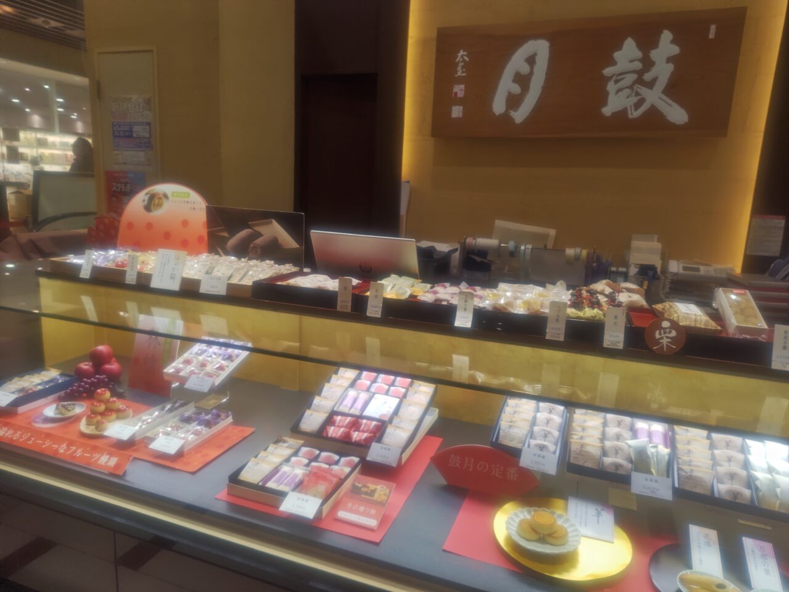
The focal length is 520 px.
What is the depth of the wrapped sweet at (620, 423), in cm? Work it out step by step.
Edge pixels: (605, 419), (632, 424)
Physical size ≈ 6.8 cm
Apparent size = √((632 - 605)² + (424 - 419)²) = 27 px
Depth = focal length · physical size / apparent size = 520 · 6.8 / 27 = 131.0 cm
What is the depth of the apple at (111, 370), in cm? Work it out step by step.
Edge pixels: (98, 370), (122, 370)
Physical size ≈ 8.6 cm
Apparent size = 122 - 98 = 24 px
Depth = focal length · physical size / apparent size = 520 · 8.6 / 24 = 186.3 cm
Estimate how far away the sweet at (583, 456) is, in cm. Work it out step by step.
Edge pixels: (568, 455), (601, 455)
Physical size ≈ 7.7 cm
Apparent size = 601 - 568 = 33 px
Depth = focal length · physical size / apparent size = 520 · 7.7 / 33 = 121.3 cm
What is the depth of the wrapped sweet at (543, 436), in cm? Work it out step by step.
Edge pixels: (531, 431), (559, 438)
Physical size ≈ 7.0 cm
Apparent size = √((559 - 531)² + (438 - 431)²) = 29 px
Depth = focal length · physical size / apparent size = 520 · 7.0 / 29 = 125.5 cm
